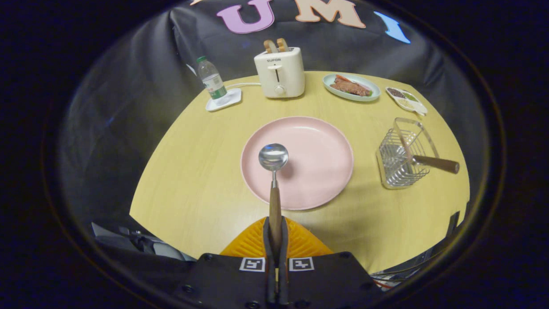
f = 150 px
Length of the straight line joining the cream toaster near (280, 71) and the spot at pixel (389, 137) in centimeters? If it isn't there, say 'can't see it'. 31.7
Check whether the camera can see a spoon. Yes.
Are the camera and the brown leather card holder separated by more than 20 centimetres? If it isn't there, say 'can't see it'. can't see it
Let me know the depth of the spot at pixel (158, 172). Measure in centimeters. 34.1
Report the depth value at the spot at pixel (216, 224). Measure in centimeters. 22.4
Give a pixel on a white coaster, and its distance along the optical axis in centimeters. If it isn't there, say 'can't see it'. (223, 101), 47.6 centimetres
